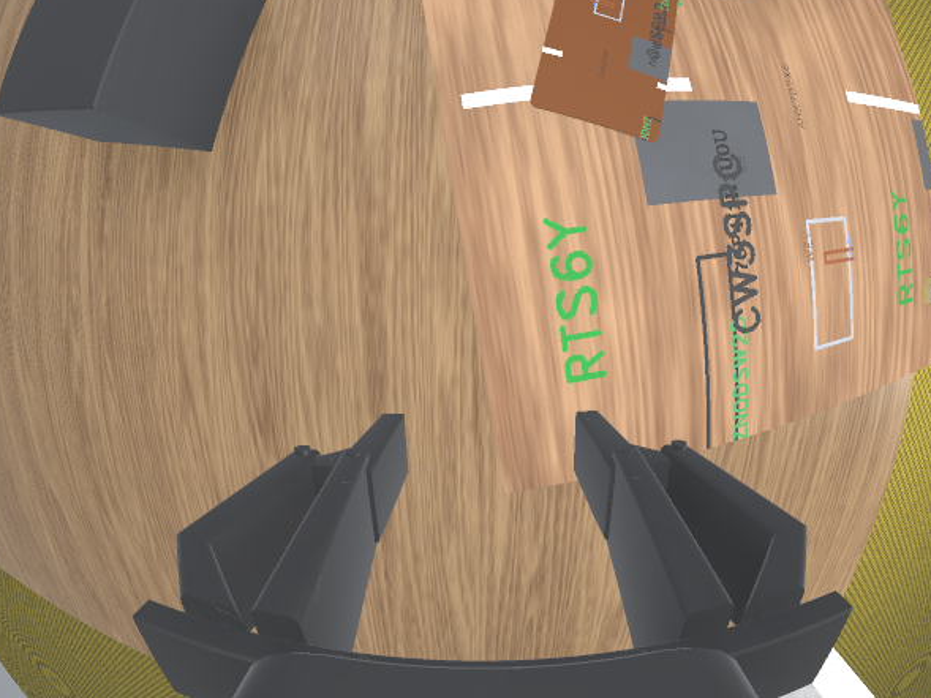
Are my fingertips within 40 cm of the box at (133, 43)? Reply YES or NO.
=> YES
Where is the card at (607, 48) left-right relative to the gripper fingers, and how far? A rough figure will do.
=> right: 5 cm
By how much, and which way, is the surface at (173, 280) off to the side of the gripper? A rough figure will do.
=> left: 14 cm
How should the TCP move, along its own three axes, to reach the surface at (478, 542)? A rough figure will do.
=> left: 1 cm / down: 6 cm / forward: 2 cm
by how far is the card at (607, 48) above or below the gripper axis in the wrist cam image
A rough figure will do.
=> up: 16 cm
